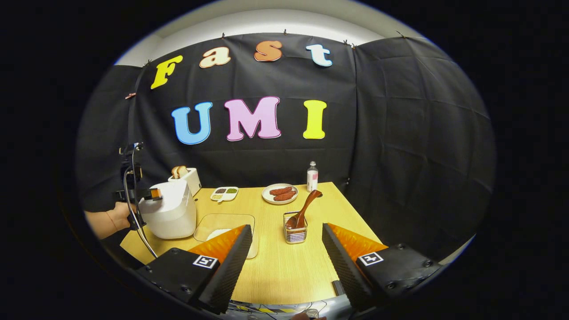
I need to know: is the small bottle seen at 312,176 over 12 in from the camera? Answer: yes
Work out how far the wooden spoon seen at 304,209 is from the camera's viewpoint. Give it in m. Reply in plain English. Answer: Measured from the camera, the wooden spoon seen at 304,209 is 0.469 m away.
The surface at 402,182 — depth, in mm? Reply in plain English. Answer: The distance from the camera to the surface at 402,182 is 623 mm.
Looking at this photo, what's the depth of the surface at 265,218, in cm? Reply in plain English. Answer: From the viewpoint of this photo, the surface at 265,218 is 57.8 cm away.
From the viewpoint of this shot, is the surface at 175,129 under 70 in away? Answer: yes
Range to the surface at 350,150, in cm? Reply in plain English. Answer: The estimated depth of the surface at 350,150 from the camera is 99.9 cm.
